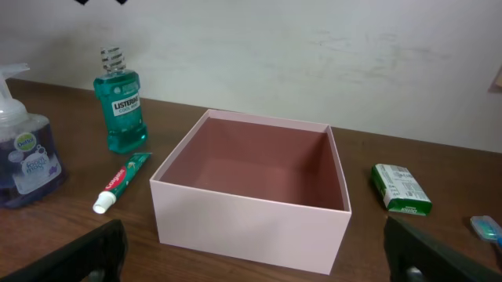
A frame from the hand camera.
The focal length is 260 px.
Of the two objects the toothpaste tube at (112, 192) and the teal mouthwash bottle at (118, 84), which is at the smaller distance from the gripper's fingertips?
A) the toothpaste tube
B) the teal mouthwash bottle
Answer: A) the toothpaste tube
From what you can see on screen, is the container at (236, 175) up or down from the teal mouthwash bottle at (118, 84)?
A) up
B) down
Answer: B) down
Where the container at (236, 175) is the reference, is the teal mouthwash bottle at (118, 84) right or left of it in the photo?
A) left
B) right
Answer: A) left
